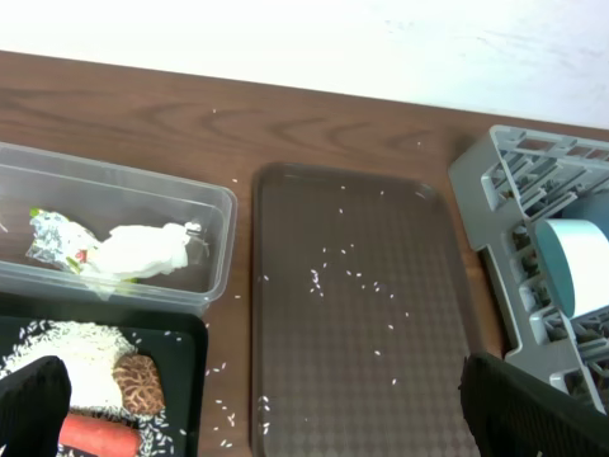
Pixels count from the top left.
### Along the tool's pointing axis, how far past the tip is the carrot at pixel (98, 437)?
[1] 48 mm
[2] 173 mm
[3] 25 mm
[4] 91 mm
[2] 173 mm

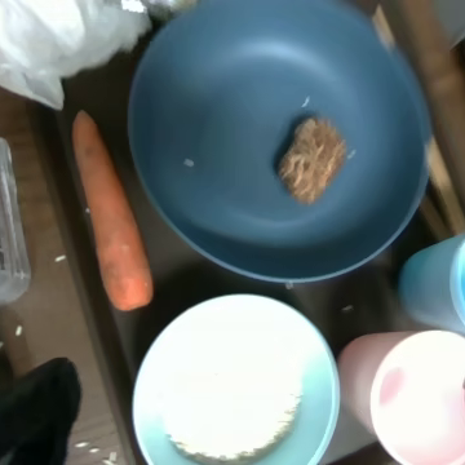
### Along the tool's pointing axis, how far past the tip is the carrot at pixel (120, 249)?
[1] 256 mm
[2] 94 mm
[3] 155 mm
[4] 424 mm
[3] 155 mm

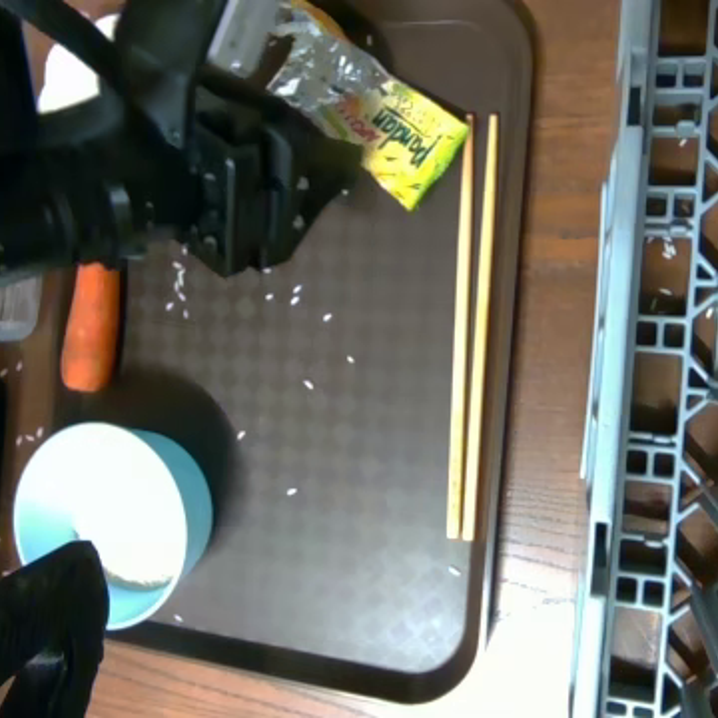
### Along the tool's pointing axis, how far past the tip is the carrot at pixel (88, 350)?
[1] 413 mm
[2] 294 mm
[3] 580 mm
[2] 294 mm

